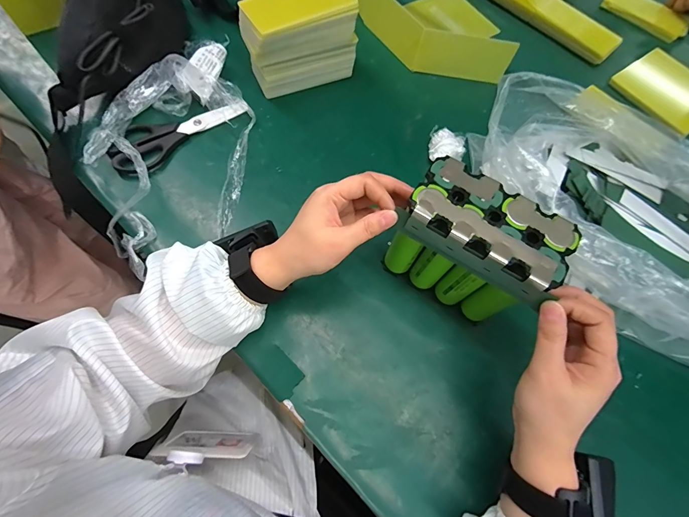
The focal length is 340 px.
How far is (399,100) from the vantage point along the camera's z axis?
1.731 ft

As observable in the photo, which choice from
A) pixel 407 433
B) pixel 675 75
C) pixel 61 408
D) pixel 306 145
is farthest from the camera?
pixel 675 75

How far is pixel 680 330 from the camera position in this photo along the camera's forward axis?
0.366 metres

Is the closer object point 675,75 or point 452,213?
point 452,213

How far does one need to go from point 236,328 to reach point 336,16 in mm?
413

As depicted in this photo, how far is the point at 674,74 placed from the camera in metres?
0.564

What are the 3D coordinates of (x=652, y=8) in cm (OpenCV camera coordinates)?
(58.5, -47.5, 64.1)

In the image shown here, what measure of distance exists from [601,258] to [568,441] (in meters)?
0.194

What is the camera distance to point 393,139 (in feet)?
1.606

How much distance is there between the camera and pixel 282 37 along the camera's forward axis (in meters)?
0.430

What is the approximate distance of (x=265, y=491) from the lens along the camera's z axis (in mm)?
379

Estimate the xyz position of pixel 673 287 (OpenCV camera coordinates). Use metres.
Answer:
(0.327, 0.029, 0.335)

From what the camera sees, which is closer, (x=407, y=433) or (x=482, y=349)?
(x=407, y=433)

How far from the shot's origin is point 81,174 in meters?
0.428

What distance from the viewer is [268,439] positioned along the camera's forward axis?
0.423 meters

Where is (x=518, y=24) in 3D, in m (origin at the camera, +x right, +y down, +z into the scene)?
(0.317, -0.427, 0.614)

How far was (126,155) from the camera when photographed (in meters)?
0.435

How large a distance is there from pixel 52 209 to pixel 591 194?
0.963 metres

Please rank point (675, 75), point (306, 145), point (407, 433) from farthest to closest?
point (675, 75) > point (306, 145) > point (407, 433)

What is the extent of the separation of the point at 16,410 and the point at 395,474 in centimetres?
31.5

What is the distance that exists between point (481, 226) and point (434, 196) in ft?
0.151

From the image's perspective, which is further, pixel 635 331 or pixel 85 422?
pixel 635 331

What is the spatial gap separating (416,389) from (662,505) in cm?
25.7
